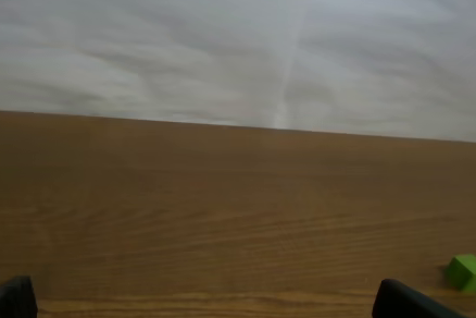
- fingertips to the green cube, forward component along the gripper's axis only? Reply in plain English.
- 20.6 cm forward.
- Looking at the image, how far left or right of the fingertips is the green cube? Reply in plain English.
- Roughly 26.6 cm right.
